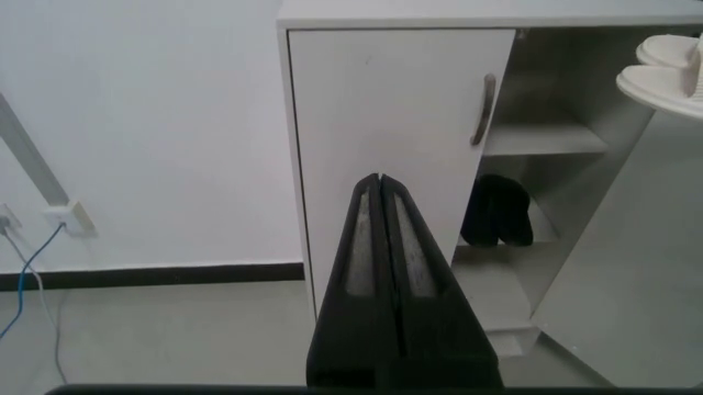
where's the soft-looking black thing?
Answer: on a shelf inside the open side of the cabinet
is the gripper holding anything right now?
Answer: no, its fingers are closed together with nothing visible between them.
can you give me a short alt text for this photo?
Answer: black gripper in front of a white cabinet
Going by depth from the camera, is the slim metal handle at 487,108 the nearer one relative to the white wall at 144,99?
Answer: Yep
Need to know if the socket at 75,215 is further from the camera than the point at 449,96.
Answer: Yep
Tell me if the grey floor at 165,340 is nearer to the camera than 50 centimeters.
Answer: Nope
